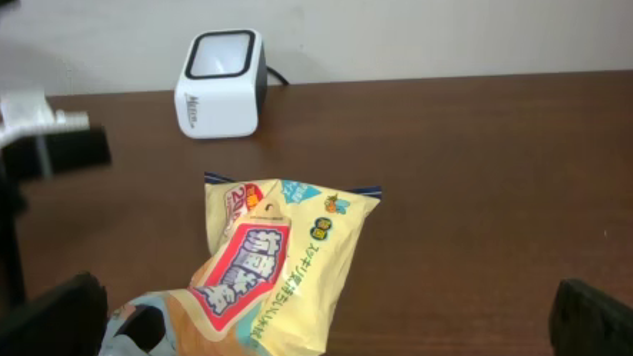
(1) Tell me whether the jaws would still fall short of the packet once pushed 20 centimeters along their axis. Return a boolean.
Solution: false
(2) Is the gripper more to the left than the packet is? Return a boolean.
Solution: false
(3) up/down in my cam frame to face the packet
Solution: down
